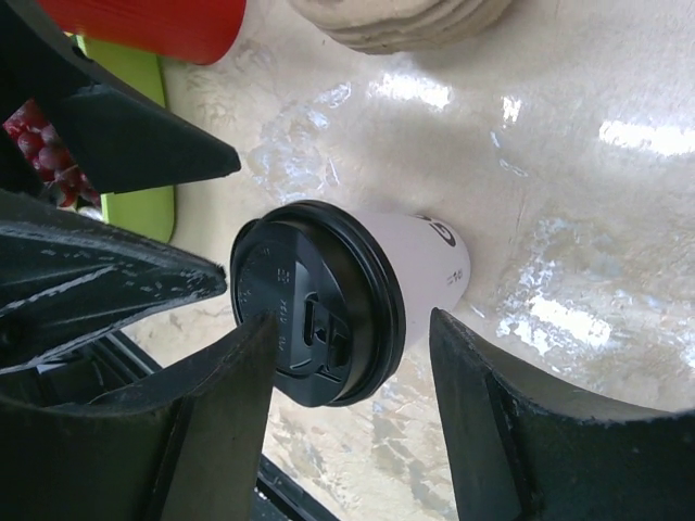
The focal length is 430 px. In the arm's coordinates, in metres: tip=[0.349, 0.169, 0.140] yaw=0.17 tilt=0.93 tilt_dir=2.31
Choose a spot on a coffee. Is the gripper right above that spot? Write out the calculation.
Coffee: pixel (327, 305)
Going straight down, the gripper lands at: (370, 311)
Error right in the image ~ -0.014 m
Error up in the image ~ 0.002 m
Image right, in the arm's axes = (cos(yaw), sin(yaw)) = (cos(0.17), sin(0.17)) = (0.986, 0.169)
Image up, in the arm's axes = (-sin(yaw), cos(yaw)) = (-0.169, 0.986)
Move = error right * image right + error up * image up = -0.014 * (0.986, 0.169) + 0.002 * (-0.169, 0.986) = (-0.014, 0.000) m
Goal = tip + move = (0.349, 0.169) + (-0.014, 0.000) = (0.335, 0.169) m
Distance to move = sqrt((-0.014)**2 + 0.000**2) = 0.014 m
Lined up (within 0.02 m)? 0.014 < 0.02, so yes
